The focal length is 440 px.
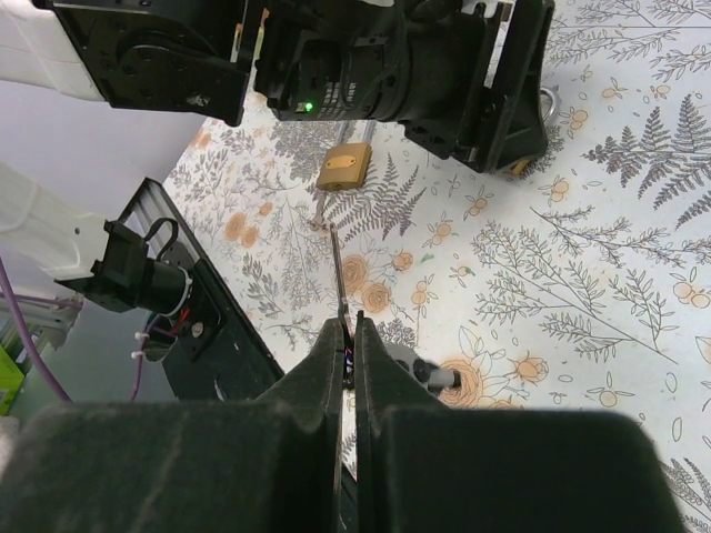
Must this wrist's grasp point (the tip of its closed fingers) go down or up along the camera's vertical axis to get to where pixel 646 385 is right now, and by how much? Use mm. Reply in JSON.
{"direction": "down", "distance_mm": 47}

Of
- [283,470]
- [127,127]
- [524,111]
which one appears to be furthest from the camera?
[127,127]

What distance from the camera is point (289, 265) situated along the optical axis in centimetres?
46.8

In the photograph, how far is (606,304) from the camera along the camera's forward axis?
0.898 ft

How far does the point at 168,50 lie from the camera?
187mm

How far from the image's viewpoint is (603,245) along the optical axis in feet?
0.939

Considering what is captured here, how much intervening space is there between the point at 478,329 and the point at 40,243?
0.394 m

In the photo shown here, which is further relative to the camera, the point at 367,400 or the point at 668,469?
the point at 668,469

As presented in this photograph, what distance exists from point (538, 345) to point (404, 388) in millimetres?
233

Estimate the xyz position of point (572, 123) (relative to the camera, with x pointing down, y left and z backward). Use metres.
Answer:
(-0.112, -0.164, -0.328)

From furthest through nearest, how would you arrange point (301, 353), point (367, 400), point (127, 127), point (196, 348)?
point (127, 127) → point (196, 348) → point (301, 353) → point (367, 400)

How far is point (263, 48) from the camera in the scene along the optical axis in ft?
0.698

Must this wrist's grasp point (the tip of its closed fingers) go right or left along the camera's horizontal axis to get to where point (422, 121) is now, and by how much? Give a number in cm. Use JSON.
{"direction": "right", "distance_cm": 4.6}

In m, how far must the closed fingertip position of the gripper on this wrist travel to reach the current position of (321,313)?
0.270

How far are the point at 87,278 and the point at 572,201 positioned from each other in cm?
45.6

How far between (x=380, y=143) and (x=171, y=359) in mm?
365

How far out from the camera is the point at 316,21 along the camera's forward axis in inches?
7.51

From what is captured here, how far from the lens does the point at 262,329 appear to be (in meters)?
0.458

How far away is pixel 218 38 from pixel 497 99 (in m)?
0.160

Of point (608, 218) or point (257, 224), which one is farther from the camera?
point (257, 224)

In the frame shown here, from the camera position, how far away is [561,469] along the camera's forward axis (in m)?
0.031

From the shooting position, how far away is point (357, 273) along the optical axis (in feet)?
1.337

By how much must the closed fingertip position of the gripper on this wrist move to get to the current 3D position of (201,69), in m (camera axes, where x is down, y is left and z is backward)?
(-0.110, 0.068, -0.046)

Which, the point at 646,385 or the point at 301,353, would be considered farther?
the point at 301,353

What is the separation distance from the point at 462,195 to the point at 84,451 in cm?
35.9

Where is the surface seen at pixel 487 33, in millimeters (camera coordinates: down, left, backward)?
(-130, -72, -237)

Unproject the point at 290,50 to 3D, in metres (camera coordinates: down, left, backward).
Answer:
(-0.105, 0.031, -0.206)
